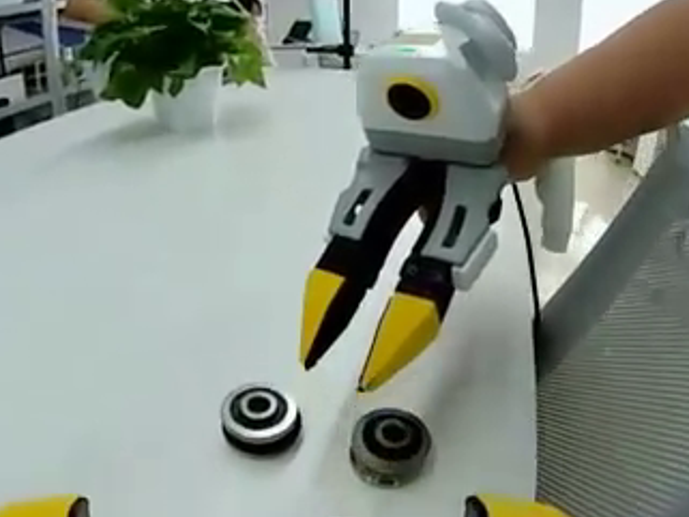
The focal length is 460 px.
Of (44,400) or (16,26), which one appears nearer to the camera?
(44,400)

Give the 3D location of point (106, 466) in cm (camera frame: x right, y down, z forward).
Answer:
(-12.9, 11.3, 20.4)

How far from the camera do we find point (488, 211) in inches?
8.61

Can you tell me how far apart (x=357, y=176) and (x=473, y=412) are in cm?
15.7

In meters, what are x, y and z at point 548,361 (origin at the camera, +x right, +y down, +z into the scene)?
(0.165, 0.079, 0.333)

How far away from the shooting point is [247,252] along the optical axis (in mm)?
415

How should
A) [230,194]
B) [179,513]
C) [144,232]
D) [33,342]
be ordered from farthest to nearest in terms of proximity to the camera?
1. [230,194]
2. [144,232]
3. [33,342]
4. [179,513]

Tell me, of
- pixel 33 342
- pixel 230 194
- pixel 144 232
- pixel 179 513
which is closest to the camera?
pixel 179 513

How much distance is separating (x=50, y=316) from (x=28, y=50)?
2.794 meters

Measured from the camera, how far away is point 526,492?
20.8 cm

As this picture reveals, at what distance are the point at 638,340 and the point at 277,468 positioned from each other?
241 millimetres

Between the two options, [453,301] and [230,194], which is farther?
[230,194]

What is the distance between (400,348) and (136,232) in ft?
1.157

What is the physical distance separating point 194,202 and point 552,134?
0.398 meters

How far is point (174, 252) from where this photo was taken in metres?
0.410

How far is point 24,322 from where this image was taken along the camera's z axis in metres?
0.304

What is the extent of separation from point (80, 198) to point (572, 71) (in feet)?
1.907

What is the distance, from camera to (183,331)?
0.310 m

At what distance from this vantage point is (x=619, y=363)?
0.261 m

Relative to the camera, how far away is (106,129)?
887 millimetres

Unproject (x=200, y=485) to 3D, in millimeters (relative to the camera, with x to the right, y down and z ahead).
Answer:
(-72, 116, 203)

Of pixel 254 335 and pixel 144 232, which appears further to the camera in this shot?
pixel 144 232

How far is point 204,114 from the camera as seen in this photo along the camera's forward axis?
830mm
